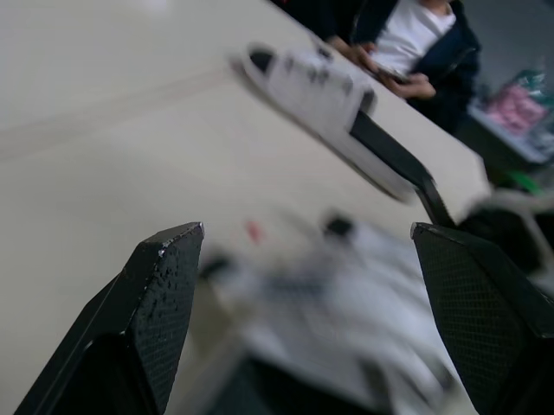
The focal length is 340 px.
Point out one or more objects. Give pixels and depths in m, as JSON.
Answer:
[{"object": "seated person", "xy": [407, 44], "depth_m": 1.072}]

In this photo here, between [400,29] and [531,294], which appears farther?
[400,29]

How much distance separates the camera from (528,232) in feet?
0.616

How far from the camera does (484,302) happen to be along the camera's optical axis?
68 millimetres

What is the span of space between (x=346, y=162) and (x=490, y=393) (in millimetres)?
332

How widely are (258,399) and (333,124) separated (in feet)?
0.974

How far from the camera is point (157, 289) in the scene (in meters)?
0.068

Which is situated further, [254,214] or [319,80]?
[319,80]

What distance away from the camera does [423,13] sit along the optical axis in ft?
3.521

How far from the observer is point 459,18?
3.643ft

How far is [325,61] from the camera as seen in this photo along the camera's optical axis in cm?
37.2

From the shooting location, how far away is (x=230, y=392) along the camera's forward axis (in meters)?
0.139

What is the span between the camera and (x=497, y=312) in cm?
6.4

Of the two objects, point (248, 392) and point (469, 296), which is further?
point (248, 392)

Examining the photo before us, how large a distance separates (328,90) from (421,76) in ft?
2.712

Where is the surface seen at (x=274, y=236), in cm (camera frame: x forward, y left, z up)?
(24.9, 0.3, -2.1)

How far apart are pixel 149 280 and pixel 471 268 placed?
67 millimetres

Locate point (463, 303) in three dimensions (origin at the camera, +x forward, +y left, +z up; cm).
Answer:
(7.5, -4.1, -2.1)
